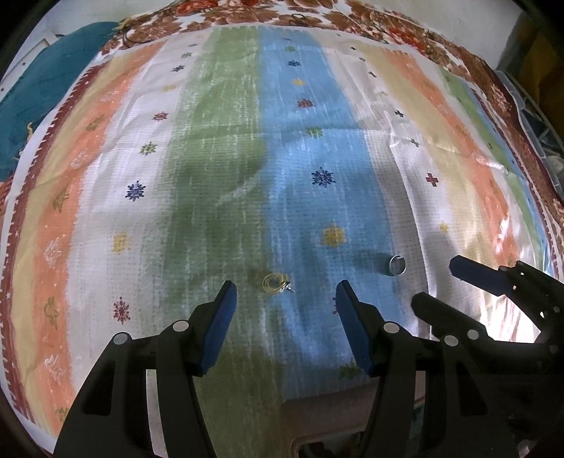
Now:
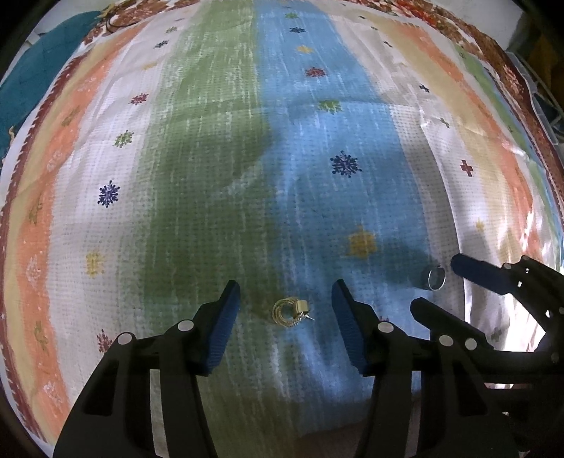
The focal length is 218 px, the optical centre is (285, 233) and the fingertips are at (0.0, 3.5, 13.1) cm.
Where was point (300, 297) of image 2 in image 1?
[284, 274]
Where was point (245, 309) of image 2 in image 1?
[242, 279]
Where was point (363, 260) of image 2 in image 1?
[334, 248]
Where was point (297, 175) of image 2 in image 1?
[286, 185]
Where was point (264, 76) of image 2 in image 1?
[264, 106]
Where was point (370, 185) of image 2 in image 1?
[342, 193]
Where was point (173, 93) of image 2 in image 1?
[190, 115]
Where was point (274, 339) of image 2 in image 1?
[262, 304]
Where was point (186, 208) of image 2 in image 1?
[200, 205]
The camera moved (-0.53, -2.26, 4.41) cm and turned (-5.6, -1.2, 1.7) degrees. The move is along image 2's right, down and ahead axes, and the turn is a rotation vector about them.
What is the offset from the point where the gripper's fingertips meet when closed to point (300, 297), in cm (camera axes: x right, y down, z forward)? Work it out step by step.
In image 1: (284, 274)
Lens distortion: small
With the camera's turn undone = (284, 274) rotated by (5.6, 1.2, -1.7) degrees = (289, 252)
Shift in y = 252 - 297 = -45 px
Pixels from centre = 252 - 233 = 19 px
Depth = (focal length * move down - pixels from centre * move ahead) / shift = (218 * (-2.26) - 19 * 4.41) / (-45) = (-492.68 - 83.79) / (-45) = -576.47 / (-45) = 12.8 cm
Right of the camera = (x - centre x) * depth / focal length = (300 - 285) * 12.8 / 218 = 0.9 cm
Down from the camera = (y - centre y) * depth / focal length = (297 - 233) * 12.8 / 218 = 3.8 cm
Offset = (right, down, depth) - fingertips = (0.9, 3.8, 12.8) - (0.0, 3.5, 13.1) = (0.9, 0.3, -0.3) cm
Would closing now pinch that exact spot? yes
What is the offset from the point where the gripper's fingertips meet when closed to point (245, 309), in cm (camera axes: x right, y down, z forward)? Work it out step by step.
In image 1: (242, 279)
Lens distortion: small
With the camera's turn undone = (242, 279) rotated by (5.6, 1.2, -1.7) degrees = (248, 258)
Shift in y = 258 - 309 = -51 px
Pixels from centre = 258 - 233 = 25 px
Depth = (focal length * move down - pixels from centre * move ahead) / shift = (218 * (-2.26) - 25 * 4.41) / (-51) = (-492.68 - 110.25) / (-51) = -602.93 / (-51) = 11.8 cm
Right of the camera ≈ -2.3 cm
Down from the camera ≈ 4.4 cm
Offset = (right, down, depth) - fingertips = (-2.3, 4.4, 11.8) - (0.0, 3.5, 13.1) = (-2.3, 0.9, -1.3) cm
Would closing now pinch that exact spot? maybe
